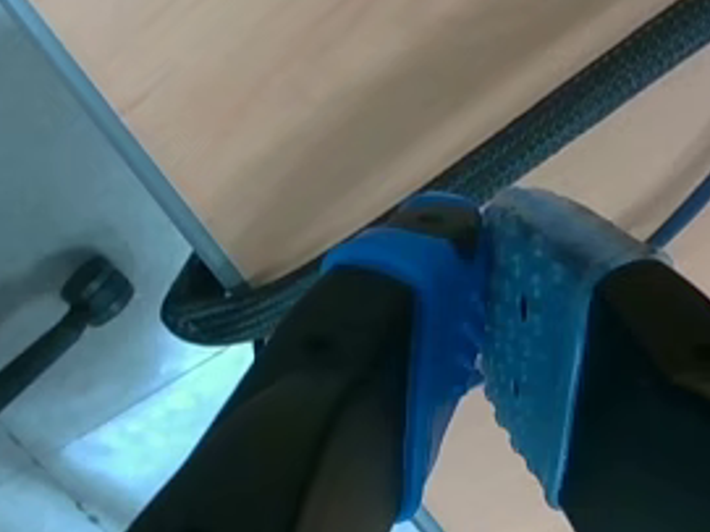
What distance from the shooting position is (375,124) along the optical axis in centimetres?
29.2

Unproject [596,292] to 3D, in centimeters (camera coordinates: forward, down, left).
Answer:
(10.0, 0.2, -2.3)

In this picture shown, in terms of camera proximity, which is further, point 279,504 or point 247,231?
point 247,231

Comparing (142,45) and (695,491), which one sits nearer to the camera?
(695,491)

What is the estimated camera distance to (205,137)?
0.295 metres

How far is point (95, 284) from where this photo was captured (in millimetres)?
1090

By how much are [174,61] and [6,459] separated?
1.073 m

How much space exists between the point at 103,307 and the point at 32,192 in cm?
14.4

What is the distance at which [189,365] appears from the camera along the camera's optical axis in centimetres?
119.4

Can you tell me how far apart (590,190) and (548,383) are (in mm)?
199

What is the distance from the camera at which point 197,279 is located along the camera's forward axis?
1.091ft

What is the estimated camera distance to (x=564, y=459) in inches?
4.31

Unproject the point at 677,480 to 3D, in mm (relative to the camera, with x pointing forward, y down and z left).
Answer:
(87, 18, -27)

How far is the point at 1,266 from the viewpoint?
44.72 inches

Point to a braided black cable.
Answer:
(706, 14)

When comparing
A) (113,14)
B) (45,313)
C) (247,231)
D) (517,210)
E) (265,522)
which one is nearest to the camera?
(265,522)

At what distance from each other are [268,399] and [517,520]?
29.2cm

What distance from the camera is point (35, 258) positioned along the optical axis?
1.131 metres
